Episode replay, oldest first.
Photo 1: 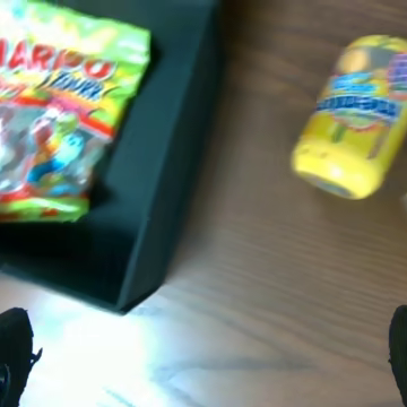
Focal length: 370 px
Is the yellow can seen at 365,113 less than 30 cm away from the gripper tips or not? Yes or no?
yes
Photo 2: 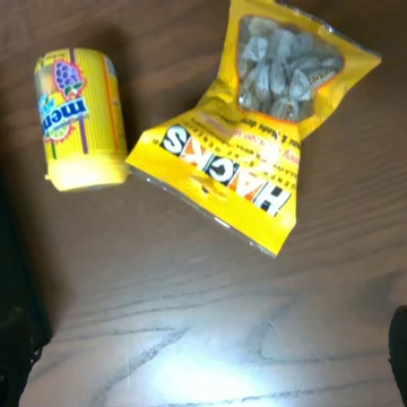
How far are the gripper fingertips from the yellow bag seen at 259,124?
14.7 cm.
